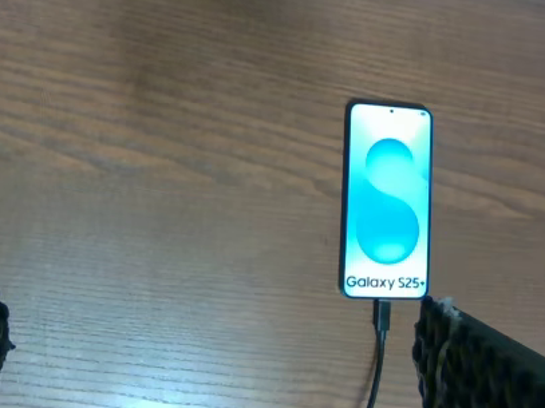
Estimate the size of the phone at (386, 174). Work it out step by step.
Real size ~ 15.7 cm
Edges: (383, 297), (389, 103)
Size in the image = sqrt((389 - 383)**2 + (297 - 103)**2) = 194 px
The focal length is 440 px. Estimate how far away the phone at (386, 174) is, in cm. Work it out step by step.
Depth = focal length * real size / size in the image = 440 * 15.7 / 194 = 35.6 cm
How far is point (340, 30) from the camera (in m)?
0.361
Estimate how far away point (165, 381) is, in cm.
32.0
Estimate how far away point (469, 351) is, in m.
0.081
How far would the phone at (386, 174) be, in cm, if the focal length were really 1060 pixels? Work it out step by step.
Depth = focal length * real size / size in the image = 1060 * 15.7 / 194 = 85.8 cm
